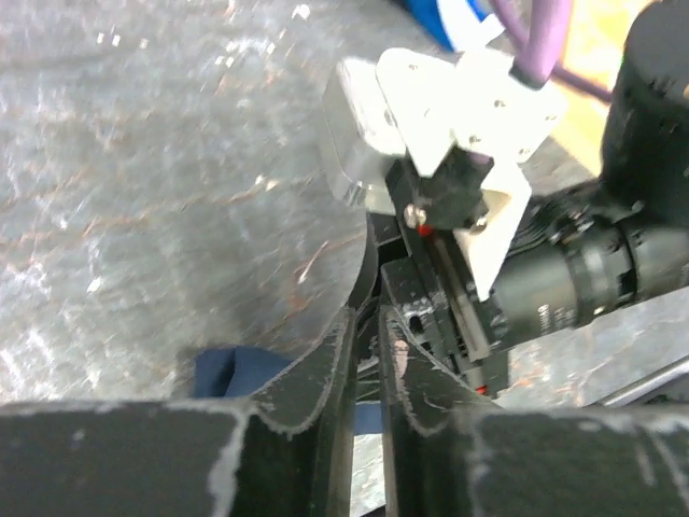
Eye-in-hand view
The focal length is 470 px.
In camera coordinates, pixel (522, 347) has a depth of 37.4 centimetres.
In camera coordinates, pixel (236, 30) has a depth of 29.2 centimetres.
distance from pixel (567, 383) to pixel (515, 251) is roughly 28.2 centimetres
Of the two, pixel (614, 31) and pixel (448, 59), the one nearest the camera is pixel (448, 59).
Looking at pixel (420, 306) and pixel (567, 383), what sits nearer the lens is pixel (420, 306).
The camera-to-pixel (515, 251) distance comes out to 17.4 centimetres.
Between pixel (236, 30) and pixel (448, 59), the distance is 18.0 centimetres.
